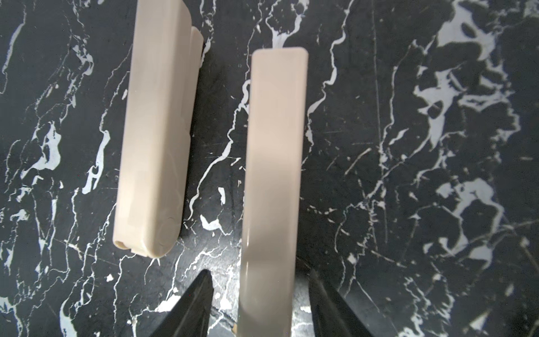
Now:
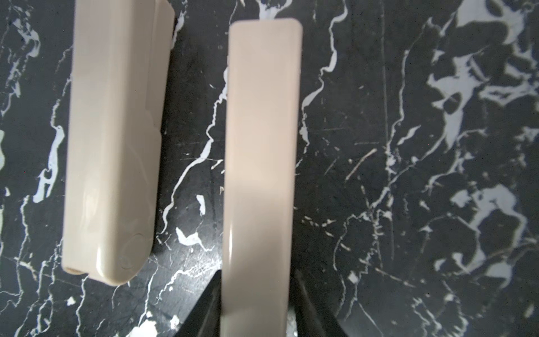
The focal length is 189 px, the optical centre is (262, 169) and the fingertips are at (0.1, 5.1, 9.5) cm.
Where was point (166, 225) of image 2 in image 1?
[191, 213]
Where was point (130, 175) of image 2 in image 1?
[168, 169]
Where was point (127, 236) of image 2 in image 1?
[163, 218]
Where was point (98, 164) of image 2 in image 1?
[145, 159]
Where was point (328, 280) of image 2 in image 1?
[330, 261]
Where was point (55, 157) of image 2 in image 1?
[102, 156]
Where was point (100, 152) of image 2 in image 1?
[147, 150]
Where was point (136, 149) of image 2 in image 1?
[170, 149]
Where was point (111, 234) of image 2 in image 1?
[153, 214]
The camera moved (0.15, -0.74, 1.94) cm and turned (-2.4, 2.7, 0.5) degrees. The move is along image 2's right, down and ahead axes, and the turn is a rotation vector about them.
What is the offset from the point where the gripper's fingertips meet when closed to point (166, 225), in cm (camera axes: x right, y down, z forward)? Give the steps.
In image 1: (191, 213)
Lens distortion: small
With the camera's turn undone = (191, 213) rotated by (2.4, -2.7, -0.5) degrees = (182, 206)
Shift in y = 206 - 225 = -19 px
Pixels from centre = 206 - 169 = 37 px
Depth = (focal length × move down - pixels from centre × move ahead) / shift = (189 × (-0.74) - 37 × 1.94) / (-19) = (-139.86 - 71.78) / (-19) = -211.64 / (-19) = 11.1 cm
Right of the camera ≈ -5.6 cm
Down from the camera ≈ 3.1 cm
Offset = (right, down, depth) - fingertips = (-5.6, 3.1, 11.1) - (0.1, 5.1, 9.5) = (-5.7, -2.0, 1.6) cm
Between the fingers? no
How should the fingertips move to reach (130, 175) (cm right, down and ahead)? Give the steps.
In image 1: (168, 169)
Lens distortion: small
With the camera's turn undone = (168, 169) rotated by (2.4, -2.7, -0.5) degrees = (157, 162)
Shift in x = 157 - 130 = 27 px
Pixels from centre = 157 - 262 = -105 px
Depth = (focal length × move right - pixels from centre × move ahead) / shift = (189 × 0.15 - (-105) × 1.94) / 27 = (28.35 - (-203.7)) / 27 = 232.05 / 27 = 8.6 cm
Right of the camera = (x - centre x) × depth / focal length = (130 - 262) × 8.6 / 189 = -6.0 cm
Down from the camera = (y - centre y) × depth / focal length = (175 - 169) × 8.6 / 189 = 0.3 cm
Offset = (right, down, depth) - fingertips = (-6.0, 0.3, 8.6) - (0.1, 5.1, 9.5) = (-6.1, -4.8, -0.9) cm
Between the fingers? no
